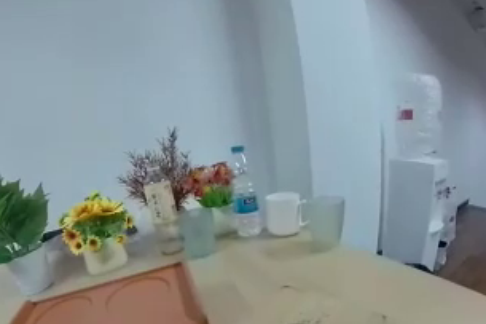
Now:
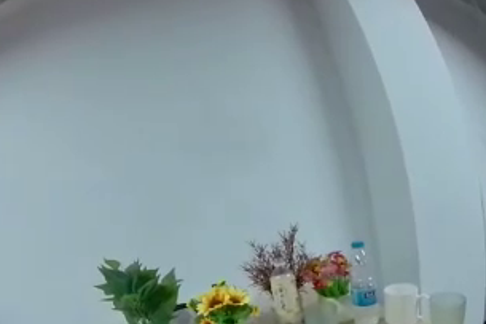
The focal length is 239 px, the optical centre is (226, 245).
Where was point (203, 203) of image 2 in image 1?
[87, 120]
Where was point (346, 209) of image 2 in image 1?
[244, 132]
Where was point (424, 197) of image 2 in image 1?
[322, 121]
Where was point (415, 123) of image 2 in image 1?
[320, 48]
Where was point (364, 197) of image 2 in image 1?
[263, 120]
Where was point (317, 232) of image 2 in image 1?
[213, 153]
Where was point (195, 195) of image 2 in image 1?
[78, 111]
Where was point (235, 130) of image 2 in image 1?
[126, 40]
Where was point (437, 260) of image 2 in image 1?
[331, 185]
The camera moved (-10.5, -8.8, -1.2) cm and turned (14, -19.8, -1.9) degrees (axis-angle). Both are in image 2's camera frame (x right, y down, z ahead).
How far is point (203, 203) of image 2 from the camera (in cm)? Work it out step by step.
Match in image 1: (87, 120)
Lens distortion: too large to triangulate
Estimated depth ≈ 102.3 cm
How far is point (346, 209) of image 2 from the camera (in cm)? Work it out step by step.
Match in image 1: (244, 132)
Lens distortion: too large to triangulate
Estimated depth ≈ 108.0 cm
